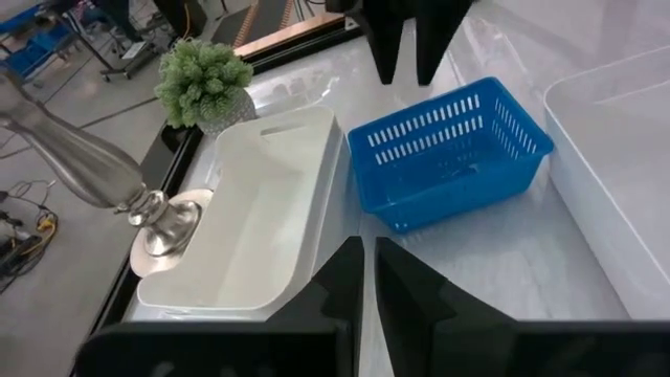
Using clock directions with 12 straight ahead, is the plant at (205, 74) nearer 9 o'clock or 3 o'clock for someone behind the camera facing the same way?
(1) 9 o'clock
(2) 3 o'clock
1
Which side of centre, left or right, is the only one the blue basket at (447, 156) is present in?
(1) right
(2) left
1
